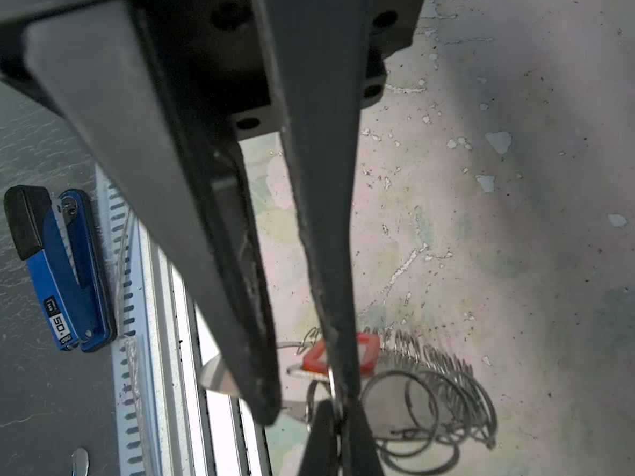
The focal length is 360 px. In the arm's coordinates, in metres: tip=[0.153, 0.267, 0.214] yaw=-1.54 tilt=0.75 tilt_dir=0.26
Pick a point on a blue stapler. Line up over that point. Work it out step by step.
Blue stapler: pixel (70, 291)
Going straight down, the gripper lands at: (386, 348)
Offset right in the image: about -0.282 m
Offset up in the image: about 0.041 m
Image right, in the arm's axes = (cos(yaw), sin(yaw)) = (cos(-1.54), sin(-1.54)) = (0.031, -1.000)
Image up, in the arm's axes = (-sin(yaw), cos(yaw)) = (1.000, 0.031)
Move = offset right * image right + offset up * image up = -0.282 * (0.031, -1.000) + 0.041 * (1.000, 0.031) = (0.032, 0.283) m
New position = tip + move = (0.153, 0.267) + (0.032, 0.283) = (0.185, 0.550) m
Distance to move = sqrt(0.032^2 + 0.283^2) = 0.285 m
Lined up before moving (within 0.02 m)? 0.285 >= 0.02, so no
